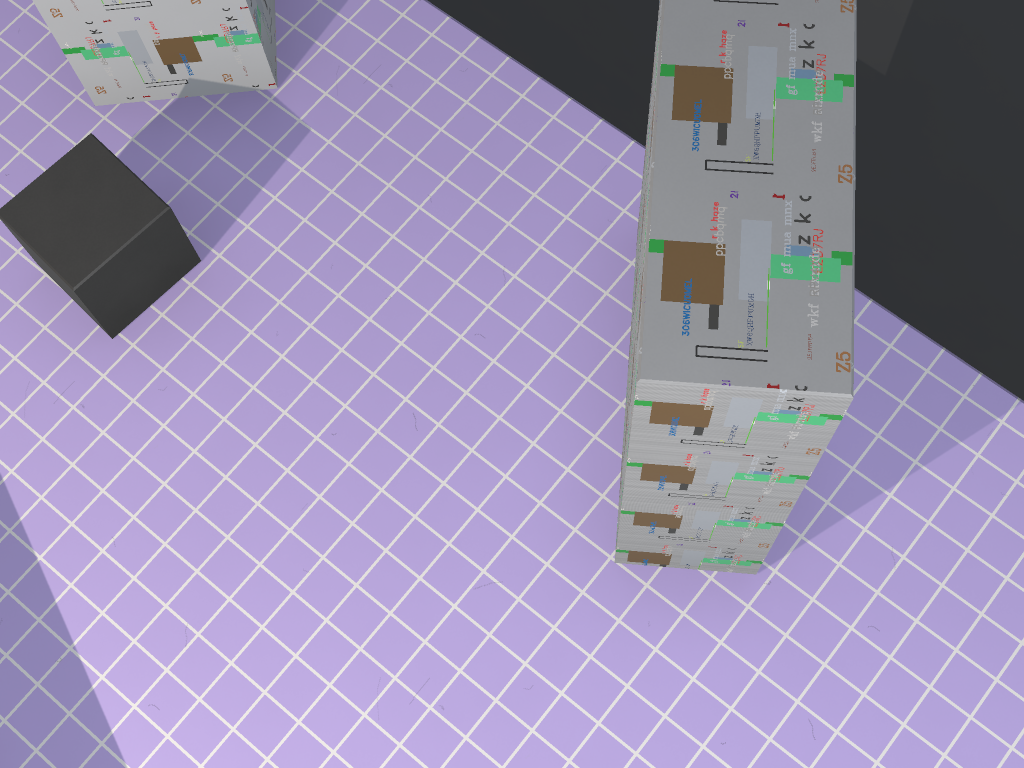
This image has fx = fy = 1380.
Between the block at (101, 234) and the box at (739, 278), the greater distance from the camera belongs to the block.
Measured point to point, the block at (101, 234) and the spot at pixel (987, 414) are 379 millimetres apart.
The spot at pixel (644, 533) is at a depth of 520 millimetres.
As for the spot at pixel (800, 157) and the spot at pixel (117, 616), the farther away is the spot at pixel (117, 616).
The camera depth at the spot at pixel (757, 228) is 387 millimetres.
